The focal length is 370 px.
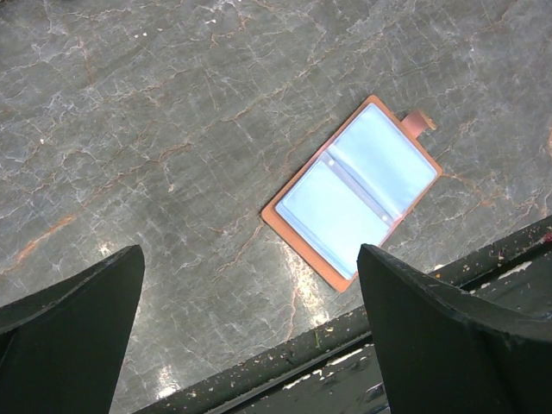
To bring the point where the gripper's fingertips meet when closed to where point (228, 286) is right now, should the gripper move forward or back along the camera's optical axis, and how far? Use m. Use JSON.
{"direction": "forward", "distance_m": 0.169}

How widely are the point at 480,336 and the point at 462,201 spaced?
0.345m

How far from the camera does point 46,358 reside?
0.076 m

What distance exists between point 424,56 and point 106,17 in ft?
0.978

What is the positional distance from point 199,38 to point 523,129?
0.345m

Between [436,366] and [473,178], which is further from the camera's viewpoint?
[473,178]

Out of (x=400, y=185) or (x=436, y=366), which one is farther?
(x=400, y=185)

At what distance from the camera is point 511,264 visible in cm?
40.1

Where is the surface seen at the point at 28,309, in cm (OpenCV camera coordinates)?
(-5.7, 2.3, 8.1)

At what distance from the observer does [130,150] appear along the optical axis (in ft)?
0.987

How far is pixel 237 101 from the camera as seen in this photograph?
0.326m

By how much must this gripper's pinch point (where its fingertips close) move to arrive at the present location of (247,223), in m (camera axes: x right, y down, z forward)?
(-0.015, -0.004, 0.175)

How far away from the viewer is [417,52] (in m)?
0.376

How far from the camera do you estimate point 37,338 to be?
0.240 feet

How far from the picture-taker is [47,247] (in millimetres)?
281

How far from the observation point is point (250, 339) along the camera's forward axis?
0.321 meters

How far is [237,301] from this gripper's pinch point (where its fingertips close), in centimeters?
18.3

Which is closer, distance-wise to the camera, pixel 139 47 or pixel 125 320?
pixel 125 320

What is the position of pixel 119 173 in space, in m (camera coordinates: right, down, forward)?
(-0.128, -0.027, 0.298)

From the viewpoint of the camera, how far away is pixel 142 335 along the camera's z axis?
0.297 meters

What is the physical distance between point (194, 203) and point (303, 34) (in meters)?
0.184

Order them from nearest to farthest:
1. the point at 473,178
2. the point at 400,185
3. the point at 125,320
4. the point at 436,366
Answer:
the point at 436,366 < the point at 125,320 < the point at 400,185 < the point at 473,178

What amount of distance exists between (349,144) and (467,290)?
0.191 metres

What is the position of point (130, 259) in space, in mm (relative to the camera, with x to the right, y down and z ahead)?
(-52, 18, 129)

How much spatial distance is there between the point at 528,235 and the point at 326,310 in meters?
0.240

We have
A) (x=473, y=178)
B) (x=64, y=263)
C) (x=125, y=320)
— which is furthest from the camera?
(x=473, y=178)

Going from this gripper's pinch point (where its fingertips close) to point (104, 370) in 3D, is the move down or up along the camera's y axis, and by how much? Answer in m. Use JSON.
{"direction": "down", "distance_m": 0.029}
